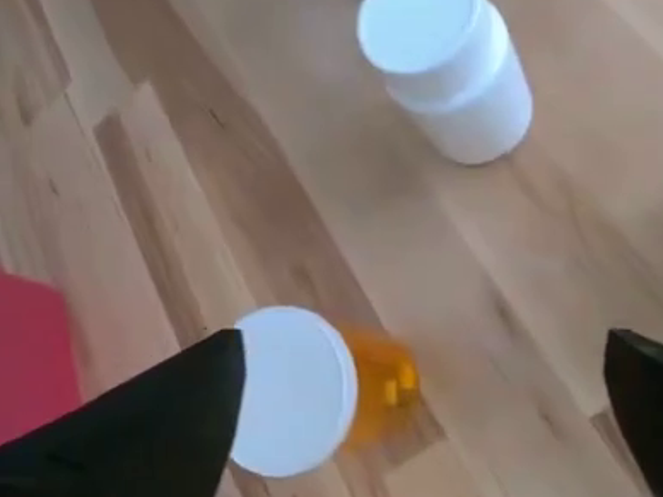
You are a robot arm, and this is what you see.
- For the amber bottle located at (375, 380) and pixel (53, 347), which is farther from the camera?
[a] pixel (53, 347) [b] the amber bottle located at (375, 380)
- a
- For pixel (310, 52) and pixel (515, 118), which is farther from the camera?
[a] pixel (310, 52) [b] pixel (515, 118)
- a
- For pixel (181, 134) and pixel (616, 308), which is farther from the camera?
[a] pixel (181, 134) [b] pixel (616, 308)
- a
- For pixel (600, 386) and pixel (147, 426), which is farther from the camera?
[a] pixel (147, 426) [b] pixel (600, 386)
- b
